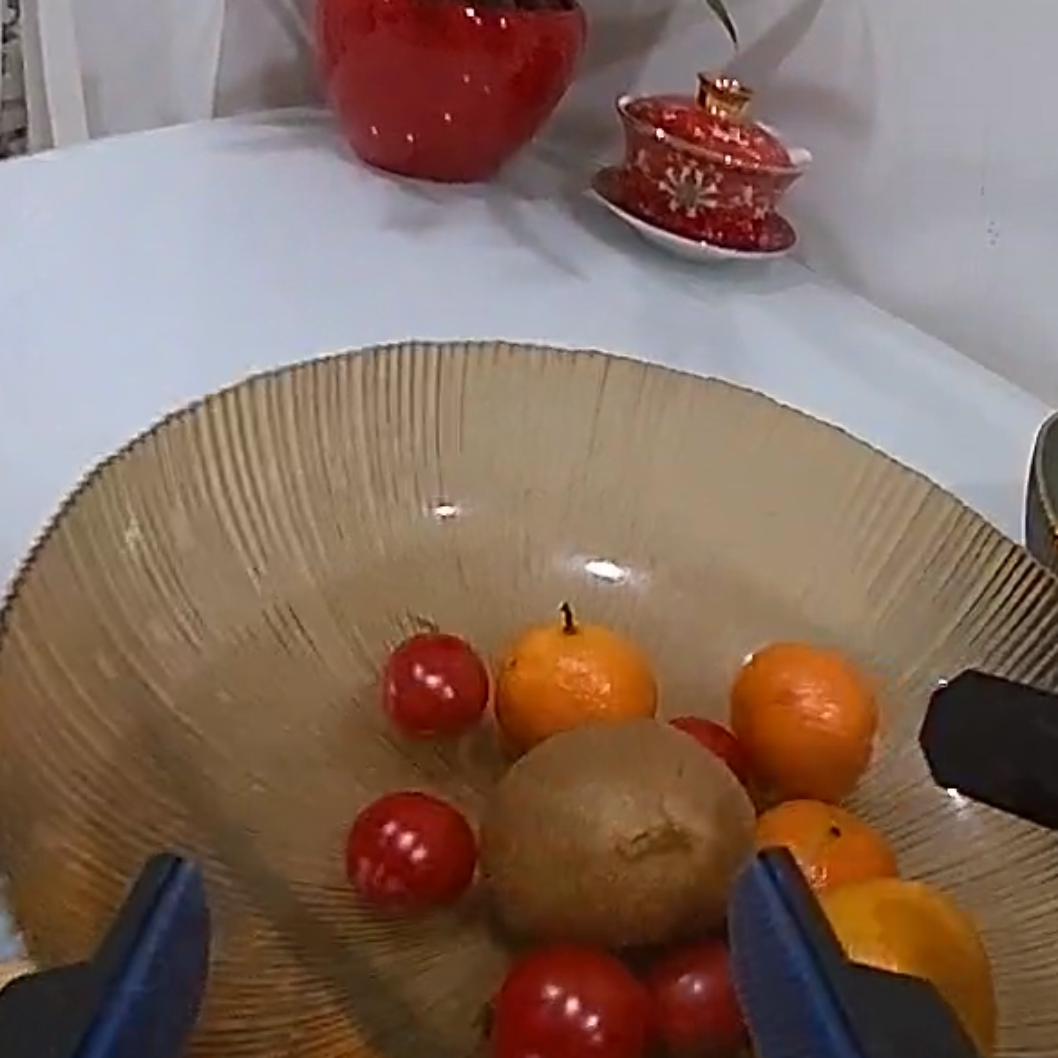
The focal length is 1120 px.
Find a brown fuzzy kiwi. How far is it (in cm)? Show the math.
Pixel: (617, 834)
Endpoints: (483, 834), (755, 834)
Apparent size = 755 - 483 = 272 px
Actual size: about 5.7 cm
Depth = focal length * actual size / apparent size = 1120 * 5.7 / 272 = 23.5 cm
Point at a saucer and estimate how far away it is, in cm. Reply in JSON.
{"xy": [735, 239], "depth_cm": 57.0}
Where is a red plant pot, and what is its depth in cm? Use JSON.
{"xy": [449, 69], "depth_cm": 55.1}
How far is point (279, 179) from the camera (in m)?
0.58
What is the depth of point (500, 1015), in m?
0.21
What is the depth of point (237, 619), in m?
0.27
